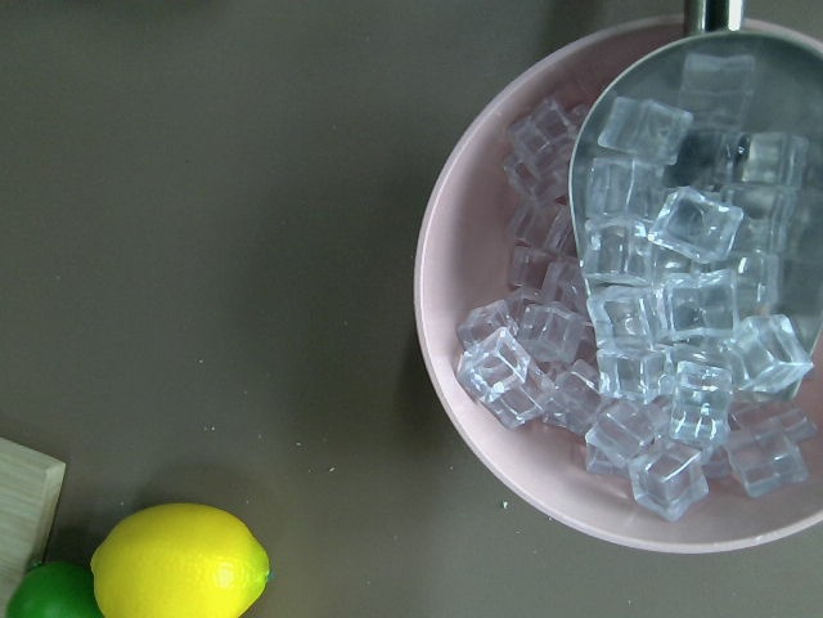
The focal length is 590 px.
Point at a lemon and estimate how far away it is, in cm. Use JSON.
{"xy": [175, 560], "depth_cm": 29.7}
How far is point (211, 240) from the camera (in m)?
0.346
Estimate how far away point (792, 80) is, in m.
0.212
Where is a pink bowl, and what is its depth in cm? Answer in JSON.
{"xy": [464, 247], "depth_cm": 28.0}
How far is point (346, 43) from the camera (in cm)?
33.2
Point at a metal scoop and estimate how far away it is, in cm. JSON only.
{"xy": [787, 103], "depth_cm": 21.7}
